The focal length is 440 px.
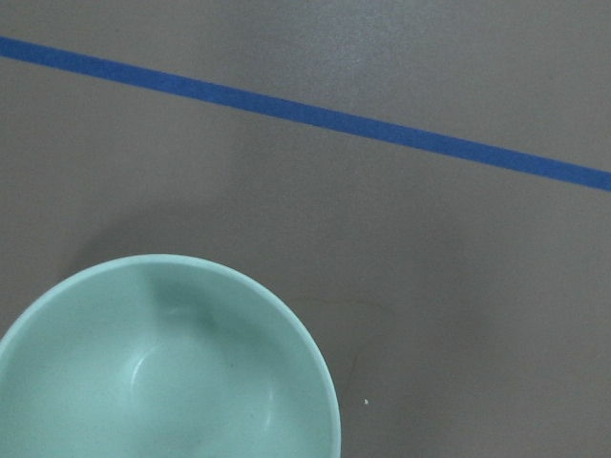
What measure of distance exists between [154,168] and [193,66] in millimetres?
57

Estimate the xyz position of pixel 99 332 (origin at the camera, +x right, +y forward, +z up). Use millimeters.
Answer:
(-91, 195, -47)

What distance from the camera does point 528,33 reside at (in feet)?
0.775

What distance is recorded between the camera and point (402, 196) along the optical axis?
9.02 inches

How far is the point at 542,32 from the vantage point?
0.776ft

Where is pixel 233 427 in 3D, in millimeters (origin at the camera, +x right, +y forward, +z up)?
(-35, 213, -97)

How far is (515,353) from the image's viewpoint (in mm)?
229

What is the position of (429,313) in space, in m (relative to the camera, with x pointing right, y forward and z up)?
(0.064, 0.227, -0.044)

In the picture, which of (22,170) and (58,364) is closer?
(58,364)

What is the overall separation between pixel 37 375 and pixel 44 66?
151 millimetres

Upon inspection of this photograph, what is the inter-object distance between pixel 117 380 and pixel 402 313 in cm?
14.3

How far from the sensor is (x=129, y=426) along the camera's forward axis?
0.208 metres

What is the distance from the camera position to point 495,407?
0.744 feet

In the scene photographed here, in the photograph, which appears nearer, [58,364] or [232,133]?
[58,364]

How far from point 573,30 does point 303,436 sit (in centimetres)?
25.0

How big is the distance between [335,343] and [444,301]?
6.0cm

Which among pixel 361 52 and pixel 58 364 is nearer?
pixel 58 364

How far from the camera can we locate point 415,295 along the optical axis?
227mm

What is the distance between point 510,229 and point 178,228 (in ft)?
0.565

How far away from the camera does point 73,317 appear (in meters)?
0.178

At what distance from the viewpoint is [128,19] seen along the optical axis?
0.226 meters
